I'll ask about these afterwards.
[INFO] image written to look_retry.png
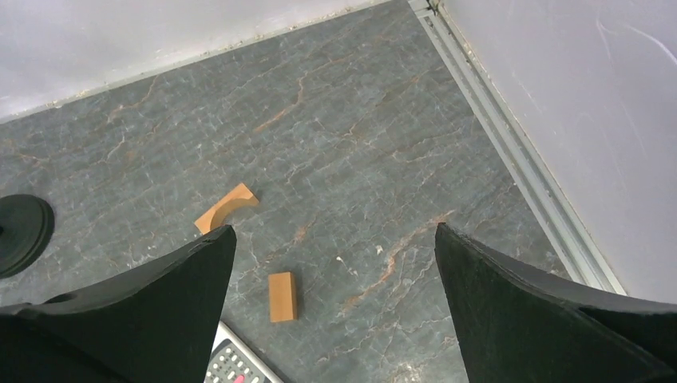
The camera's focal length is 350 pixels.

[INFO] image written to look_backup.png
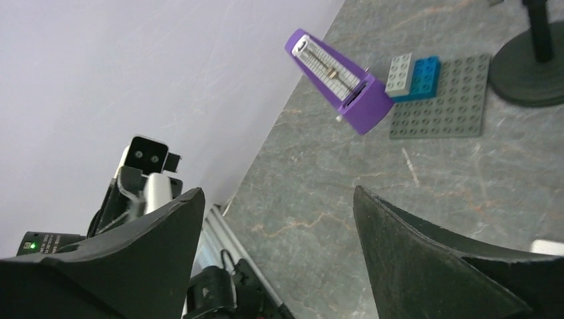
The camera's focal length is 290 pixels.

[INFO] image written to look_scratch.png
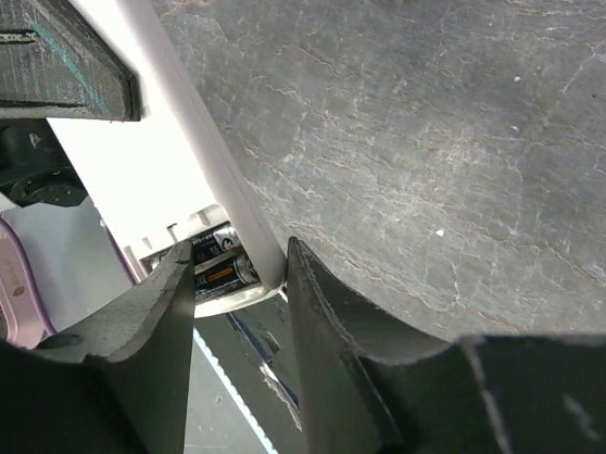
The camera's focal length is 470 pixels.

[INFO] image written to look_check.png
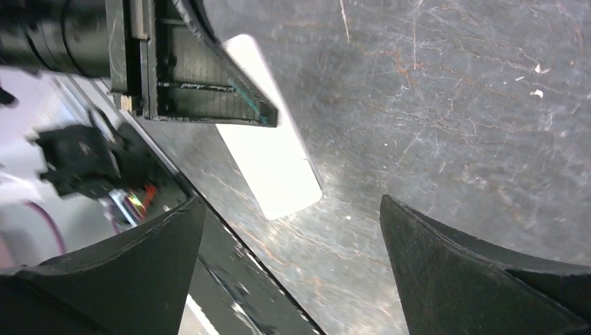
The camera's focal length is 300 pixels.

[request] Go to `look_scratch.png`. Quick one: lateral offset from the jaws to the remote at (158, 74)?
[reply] Probably 2.3 cm left.
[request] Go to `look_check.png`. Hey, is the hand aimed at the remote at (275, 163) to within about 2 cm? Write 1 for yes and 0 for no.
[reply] 0
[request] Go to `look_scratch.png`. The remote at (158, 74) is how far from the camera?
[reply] It's about 13.1 cm away.
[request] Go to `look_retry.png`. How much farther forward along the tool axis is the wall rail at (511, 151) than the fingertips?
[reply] 23.1 cm.
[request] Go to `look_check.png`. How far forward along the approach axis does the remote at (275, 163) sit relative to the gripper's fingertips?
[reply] Approximately 6.5 cm.
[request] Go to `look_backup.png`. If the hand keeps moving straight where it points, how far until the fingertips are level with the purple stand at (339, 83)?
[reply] About 30.6 cm.
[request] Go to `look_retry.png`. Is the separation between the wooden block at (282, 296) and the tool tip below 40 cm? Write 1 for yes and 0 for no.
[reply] 1
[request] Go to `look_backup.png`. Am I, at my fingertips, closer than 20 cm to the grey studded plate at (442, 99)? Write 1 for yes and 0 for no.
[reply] 0
